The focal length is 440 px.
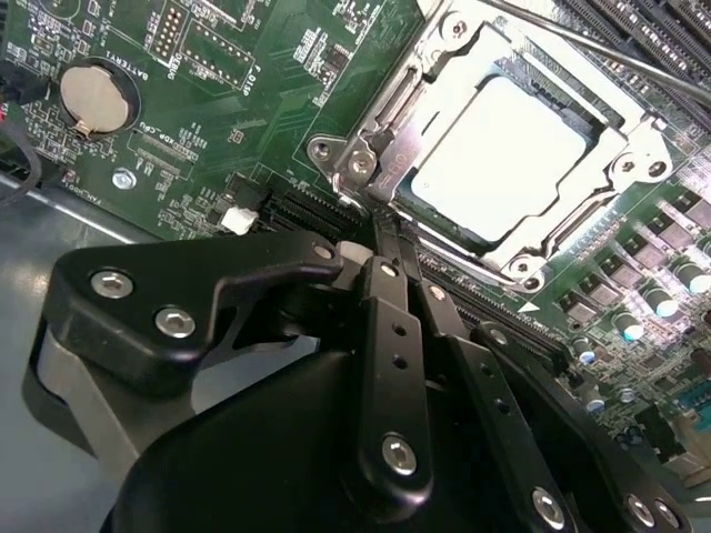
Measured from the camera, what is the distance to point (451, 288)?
16.7 cm

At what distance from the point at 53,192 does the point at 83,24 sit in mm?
57

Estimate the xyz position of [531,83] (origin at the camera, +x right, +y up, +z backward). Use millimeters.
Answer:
(51, 52, -126)

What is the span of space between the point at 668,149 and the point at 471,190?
6.4cm

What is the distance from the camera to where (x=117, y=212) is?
15.8 centimetres

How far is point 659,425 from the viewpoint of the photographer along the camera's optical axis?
19.8 centimetres

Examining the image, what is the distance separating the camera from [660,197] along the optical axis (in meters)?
0.15

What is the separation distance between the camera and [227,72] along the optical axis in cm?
13.1

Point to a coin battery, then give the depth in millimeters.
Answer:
(98, 96), 130 millimeters

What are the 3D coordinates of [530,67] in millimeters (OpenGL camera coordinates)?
(50, 56, -123)

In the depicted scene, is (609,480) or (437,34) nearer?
(609,480)

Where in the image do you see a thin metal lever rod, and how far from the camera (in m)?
[599, 50], 0.123 m

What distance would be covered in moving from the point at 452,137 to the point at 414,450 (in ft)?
0.32

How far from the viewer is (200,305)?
0.250 ft

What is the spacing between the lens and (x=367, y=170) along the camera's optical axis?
14.0 centimetres

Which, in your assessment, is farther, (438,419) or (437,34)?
(437,34)

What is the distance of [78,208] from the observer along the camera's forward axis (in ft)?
0.50

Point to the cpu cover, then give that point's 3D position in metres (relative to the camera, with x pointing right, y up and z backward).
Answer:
(401, 156), at (0.015, 0.033, -0.136)

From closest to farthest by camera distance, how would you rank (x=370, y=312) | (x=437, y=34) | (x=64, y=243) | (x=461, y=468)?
(x=461, y=468) → (x=370, y=312) → (x=437, y=34) → (x=64, y=243)

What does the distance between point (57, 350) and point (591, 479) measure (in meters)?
0.10
